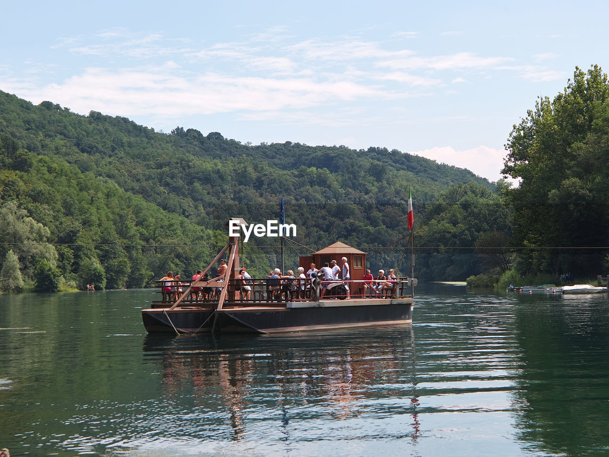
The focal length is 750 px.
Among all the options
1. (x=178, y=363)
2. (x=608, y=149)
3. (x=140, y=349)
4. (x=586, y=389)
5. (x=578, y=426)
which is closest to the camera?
(x=578, y=426)

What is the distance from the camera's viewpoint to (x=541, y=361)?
22117 millimetres

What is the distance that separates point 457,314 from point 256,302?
54.8 feet

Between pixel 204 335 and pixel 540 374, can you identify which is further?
pixel 204 335

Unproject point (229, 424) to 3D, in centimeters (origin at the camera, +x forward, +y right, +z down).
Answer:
(1430, -143, 373)

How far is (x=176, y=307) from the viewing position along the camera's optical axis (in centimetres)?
3208

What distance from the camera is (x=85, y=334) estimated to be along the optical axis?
115 ft

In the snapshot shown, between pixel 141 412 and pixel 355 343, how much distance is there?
41.8 ft

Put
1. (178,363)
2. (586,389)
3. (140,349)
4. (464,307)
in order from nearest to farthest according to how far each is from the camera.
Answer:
(586,389) < (178,363) < (140,349) < (464,307)

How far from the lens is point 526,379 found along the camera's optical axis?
18.7 metres

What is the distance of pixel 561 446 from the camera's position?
12.3 meters

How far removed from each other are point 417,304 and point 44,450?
47.5 metres

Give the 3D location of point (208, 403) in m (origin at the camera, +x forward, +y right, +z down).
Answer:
(16.33, -2.10, 3.81)

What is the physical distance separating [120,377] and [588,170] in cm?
6889

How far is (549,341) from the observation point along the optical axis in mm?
27697

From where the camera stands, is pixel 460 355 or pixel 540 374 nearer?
pixel 540 374

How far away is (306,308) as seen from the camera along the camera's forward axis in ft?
101

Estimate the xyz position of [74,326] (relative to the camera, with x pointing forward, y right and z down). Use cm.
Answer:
(4069, -1245, 528)

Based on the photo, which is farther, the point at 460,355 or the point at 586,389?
the point at 460,355

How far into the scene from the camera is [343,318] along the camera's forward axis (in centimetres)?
3226

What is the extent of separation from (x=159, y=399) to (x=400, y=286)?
20462 mm

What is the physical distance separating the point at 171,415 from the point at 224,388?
299 centimetres

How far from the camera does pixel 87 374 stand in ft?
69.1
